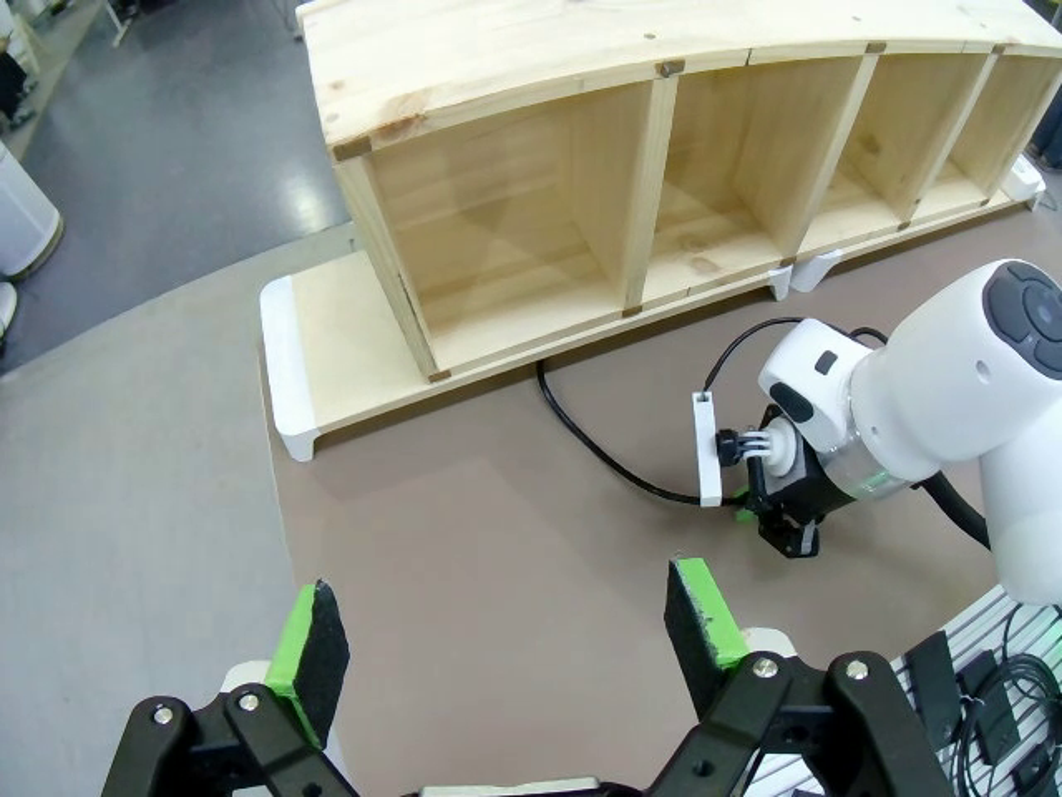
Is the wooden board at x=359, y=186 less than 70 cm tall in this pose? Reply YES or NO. YES
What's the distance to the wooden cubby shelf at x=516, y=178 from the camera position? 60.1 cm from the camera.
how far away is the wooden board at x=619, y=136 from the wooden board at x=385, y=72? It's about 18.8 cm.
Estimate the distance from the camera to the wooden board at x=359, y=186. About 32.6 cm.
